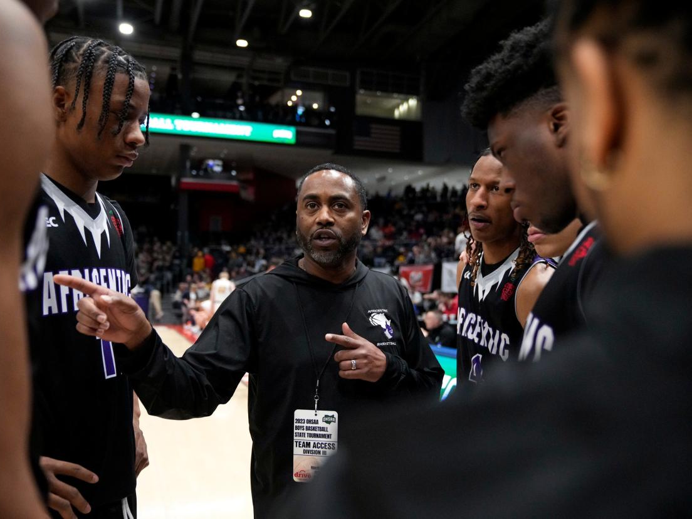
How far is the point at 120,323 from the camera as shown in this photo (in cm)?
150

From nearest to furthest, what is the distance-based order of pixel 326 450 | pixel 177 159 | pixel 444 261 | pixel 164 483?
pixel 326 450
pixel 164 483
pixel 444 261
pixel 177 159

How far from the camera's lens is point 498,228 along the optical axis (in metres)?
2.36

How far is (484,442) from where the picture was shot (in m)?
0.47

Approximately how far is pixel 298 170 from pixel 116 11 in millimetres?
9227

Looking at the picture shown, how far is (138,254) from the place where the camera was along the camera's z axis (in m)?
21.4

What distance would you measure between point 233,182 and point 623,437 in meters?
22.4

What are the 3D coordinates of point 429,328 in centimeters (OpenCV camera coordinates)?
(121, 100, 845)

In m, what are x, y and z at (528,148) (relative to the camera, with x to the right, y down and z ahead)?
(0.37, -0.22, 1.18)

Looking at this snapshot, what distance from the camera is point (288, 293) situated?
2267mm

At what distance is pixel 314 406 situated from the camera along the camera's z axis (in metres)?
2.10

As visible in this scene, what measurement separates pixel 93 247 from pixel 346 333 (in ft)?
2.83

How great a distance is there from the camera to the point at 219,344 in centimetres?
208

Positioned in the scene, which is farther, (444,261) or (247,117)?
(247,117)

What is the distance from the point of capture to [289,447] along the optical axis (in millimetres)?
2078

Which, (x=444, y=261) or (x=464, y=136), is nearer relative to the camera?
(x=444, y=261)

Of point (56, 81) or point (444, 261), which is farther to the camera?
point (444, 261)

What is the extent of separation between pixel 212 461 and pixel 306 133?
16.1 meters

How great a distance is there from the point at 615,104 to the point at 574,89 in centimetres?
5

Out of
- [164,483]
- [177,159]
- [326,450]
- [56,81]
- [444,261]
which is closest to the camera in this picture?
[56,81]

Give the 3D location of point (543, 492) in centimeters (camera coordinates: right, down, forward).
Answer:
(15, 18, 44)

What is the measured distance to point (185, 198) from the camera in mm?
19625

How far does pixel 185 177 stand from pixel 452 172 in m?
11.1
